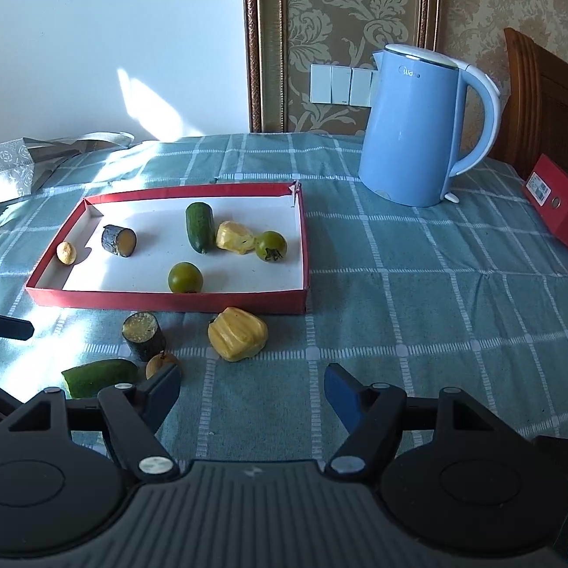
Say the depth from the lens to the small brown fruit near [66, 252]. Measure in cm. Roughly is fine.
36cm
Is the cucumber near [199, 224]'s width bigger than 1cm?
yes
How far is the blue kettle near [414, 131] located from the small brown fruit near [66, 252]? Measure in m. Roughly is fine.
0.49m
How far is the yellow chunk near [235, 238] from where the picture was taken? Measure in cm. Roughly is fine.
36cm
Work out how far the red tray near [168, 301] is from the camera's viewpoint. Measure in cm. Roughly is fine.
31cm
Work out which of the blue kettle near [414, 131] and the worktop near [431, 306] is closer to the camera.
the worktop
